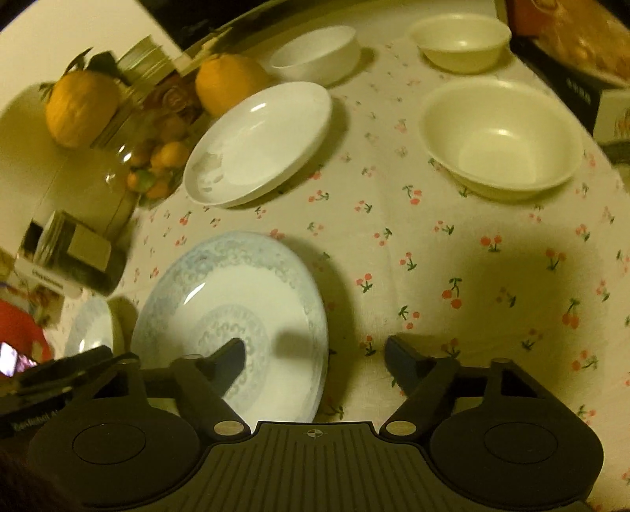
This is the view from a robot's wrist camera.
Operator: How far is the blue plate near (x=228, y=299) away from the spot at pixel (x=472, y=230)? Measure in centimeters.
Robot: Looks like 17.2 cm.
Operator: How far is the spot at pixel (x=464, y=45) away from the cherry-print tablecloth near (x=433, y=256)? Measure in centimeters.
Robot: Looks like 27.5 cm.
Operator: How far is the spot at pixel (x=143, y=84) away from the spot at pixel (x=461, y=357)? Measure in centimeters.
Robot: Looks like 45.0 cm.
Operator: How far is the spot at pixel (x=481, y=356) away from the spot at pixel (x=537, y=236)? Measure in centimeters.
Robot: Looks like 8.1 cm.
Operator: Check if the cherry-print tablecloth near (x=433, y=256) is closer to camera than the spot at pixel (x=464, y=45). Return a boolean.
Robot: true
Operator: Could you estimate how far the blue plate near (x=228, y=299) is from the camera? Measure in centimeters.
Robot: Maybe 20.8 cm.
